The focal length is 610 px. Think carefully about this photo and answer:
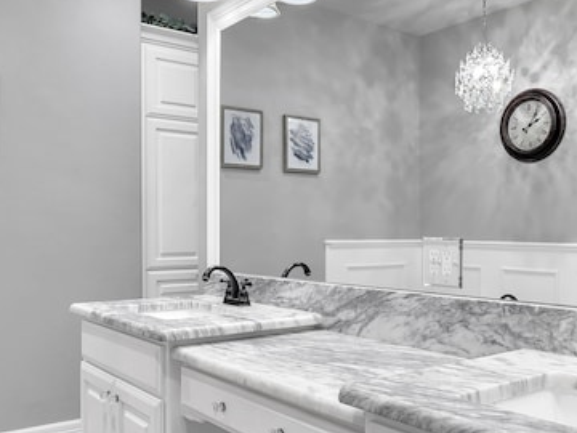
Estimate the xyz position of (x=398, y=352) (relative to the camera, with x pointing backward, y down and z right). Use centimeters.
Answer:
(-168, 38, 31)

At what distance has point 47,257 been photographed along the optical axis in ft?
11.8

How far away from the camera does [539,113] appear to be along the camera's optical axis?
4.65 feet

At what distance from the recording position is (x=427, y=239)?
67.5 inches

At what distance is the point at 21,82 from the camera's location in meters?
3.58

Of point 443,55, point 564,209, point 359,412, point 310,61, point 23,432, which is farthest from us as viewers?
point 23,432

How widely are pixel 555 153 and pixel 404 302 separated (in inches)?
26.0

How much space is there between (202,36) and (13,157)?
52.4 inches

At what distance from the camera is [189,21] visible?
4.75m

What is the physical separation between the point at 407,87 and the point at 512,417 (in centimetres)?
114

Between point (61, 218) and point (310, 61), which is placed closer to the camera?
point (310, 61)

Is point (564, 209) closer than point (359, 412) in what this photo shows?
No

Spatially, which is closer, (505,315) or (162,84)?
(505,315)

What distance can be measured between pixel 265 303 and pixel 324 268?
0.40 meters

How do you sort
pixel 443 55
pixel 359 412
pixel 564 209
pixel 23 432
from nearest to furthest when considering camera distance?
pixel 359 412 < pixel 564 209 < pixel 443 55 < pixel 23 432

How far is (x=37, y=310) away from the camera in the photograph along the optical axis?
357cm

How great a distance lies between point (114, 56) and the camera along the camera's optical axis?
12.6 feet

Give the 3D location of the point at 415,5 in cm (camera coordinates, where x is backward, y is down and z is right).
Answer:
(-175, -60, 36)

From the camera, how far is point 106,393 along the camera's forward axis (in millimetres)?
2169

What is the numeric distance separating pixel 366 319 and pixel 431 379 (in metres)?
0.84

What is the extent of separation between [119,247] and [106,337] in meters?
1.69

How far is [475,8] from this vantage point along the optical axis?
62.4 inches

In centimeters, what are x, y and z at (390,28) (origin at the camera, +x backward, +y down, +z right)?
(-185, -56, 31)
